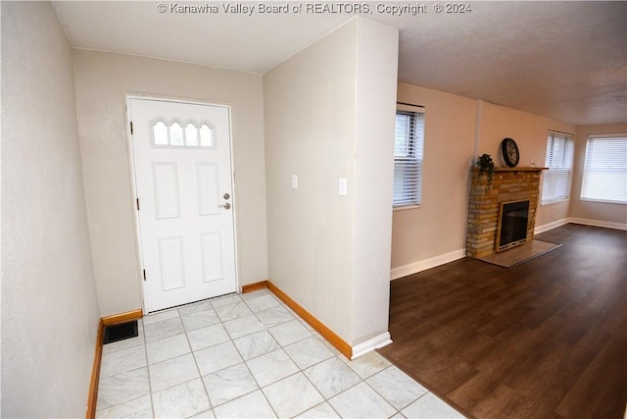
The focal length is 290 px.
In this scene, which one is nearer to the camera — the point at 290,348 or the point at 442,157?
the point at 290,348

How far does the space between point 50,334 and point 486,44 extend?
316cm

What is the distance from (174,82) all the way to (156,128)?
44cm

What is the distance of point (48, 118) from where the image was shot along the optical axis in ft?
4.77

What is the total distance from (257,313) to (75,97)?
235 centimetres

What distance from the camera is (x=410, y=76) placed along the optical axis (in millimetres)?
3123

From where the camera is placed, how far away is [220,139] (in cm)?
294

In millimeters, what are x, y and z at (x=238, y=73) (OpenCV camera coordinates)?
(-751, -1365, 2953)

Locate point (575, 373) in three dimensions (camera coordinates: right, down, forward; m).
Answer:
(1.80, 1.13, 2.03)

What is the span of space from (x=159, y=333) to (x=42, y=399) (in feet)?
5.25

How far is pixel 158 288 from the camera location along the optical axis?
9.29 ft

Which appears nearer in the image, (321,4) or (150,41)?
(321,4)

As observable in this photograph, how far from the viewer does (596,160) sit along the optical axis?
6660 mm

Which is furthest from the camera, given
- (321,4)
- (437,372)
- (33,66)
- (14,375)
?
(437,372)

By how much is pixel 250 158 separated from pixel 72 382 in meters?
2.26

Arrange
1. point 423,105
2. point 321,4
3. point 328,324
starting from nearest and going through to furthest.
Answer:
point 321,4
point 328,324
point 423,105

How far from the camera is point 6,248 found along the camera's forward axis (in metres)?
0.85

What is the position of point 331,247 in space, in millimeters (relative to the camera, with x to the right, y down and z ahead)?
(143, 300, 2316)

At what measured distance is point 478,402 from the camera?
70.0 inches

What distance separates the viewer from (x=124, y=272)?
2648mm

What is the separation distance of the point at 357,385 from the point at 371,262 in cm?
81

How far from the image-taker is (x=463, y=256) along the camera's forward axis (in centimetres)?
448

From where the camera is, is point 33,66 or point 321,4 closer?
point 33,66
